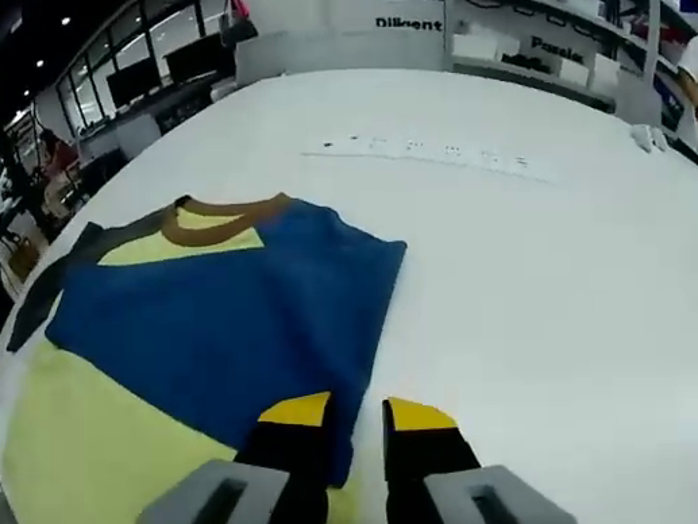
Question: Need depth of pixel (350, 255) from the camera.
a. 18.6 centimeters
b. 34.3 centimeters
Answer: a

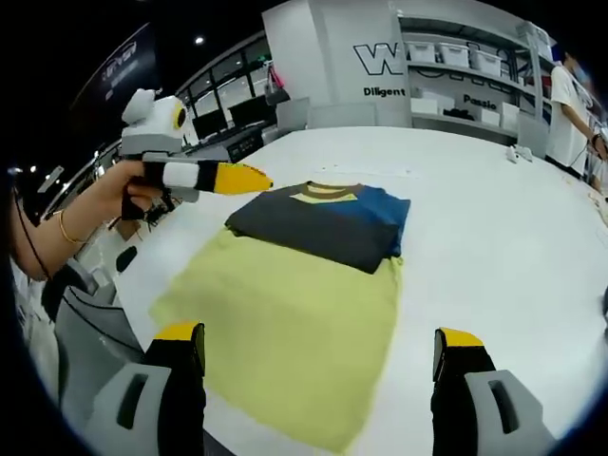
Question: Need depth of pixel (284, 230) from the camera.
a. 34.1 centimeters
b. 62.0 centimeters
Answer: a

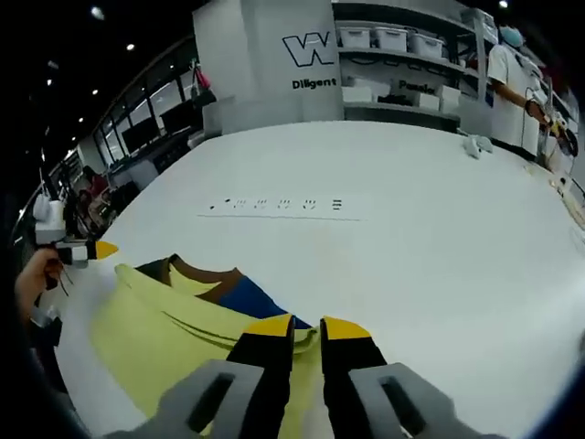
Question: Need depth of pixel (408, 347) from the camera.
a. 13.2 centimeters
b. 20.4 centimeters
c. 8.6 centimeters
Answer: a

